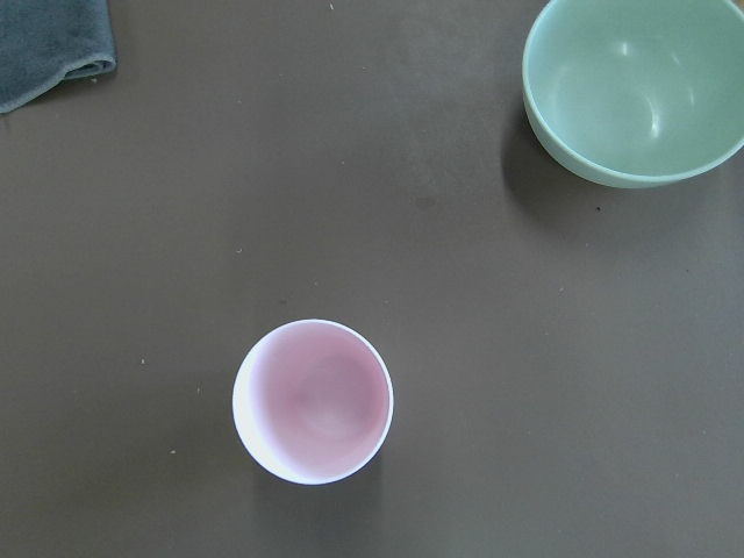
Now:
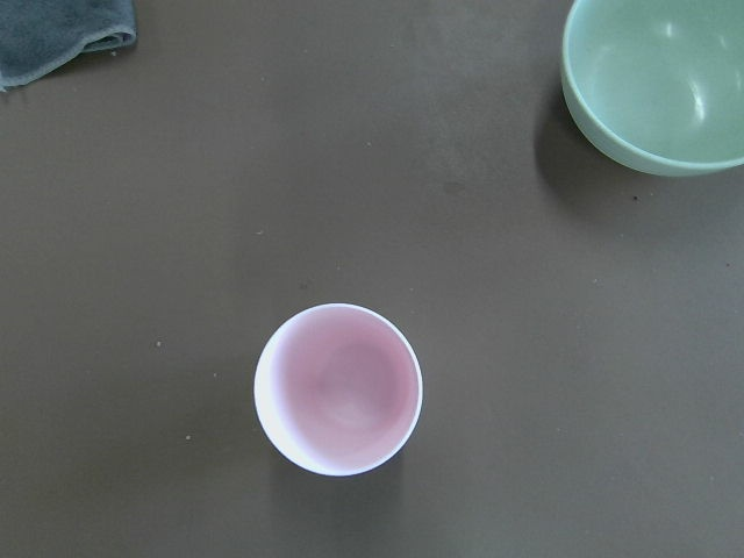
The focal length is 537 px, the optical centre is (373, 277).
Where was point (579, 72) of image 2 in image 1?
[541, 91]
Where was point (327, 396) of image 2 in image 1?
[307, 408]
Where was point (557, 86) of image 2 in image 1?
[521, 104]
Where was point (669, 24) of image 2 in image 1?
[624, 43]
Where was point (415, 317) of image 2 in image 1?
[391, 329]
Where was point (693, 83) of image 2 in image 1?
[648, 99]
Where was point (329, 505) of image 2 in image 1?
[311, 513]
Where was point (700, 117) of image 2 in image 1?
[655, 132]
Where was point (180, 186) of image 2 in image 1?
[161, 207]
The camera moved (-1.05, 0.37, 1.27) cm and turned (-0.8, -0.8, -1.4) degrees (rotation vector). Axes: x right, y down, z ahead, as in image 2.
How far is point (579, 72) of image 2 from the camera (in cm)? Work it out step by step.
Same point in image 1: (541, 91)
Lens distortion: small
Without the rotation = (541, 91) rotated by (0.8, 0.8, 1.4) degrees = (555, 86)
Parallax in x = 555 − 579 = -24 px
Pixels from centre = 555 − 373 = 182 px
Depth = (focal length × move right − pixels from centre × move ahead) ÷ parallax = (537 × (-1.05) − 182 × 1.27) ÷ (-24) = (-563.85 − 231.14) ÷ (-24) = -794.99 ÷ (-24) = 33.1 cm
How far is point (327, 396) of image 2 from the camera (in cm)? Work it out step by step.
Same point in image 1: (307, 408)
Lens distortion: small
Without the rotation = (307, 408) rotated by (0.8, 0.8, 1.4) degrees = (312, 398)
Parallax in x = 312 − 327 = -15 px
Pixels from centre = 312 − 373 = -61 px
Depth = (focal length × move right − pixels from centre × move ahead) ÷ parallax = (537 × (-1.05) − (-61) × 1.27) ÷ (-15) = (-563.85 − (-77.47)) ÷ (-15) = -486.38 ÷ (-15) = 32.4 cm
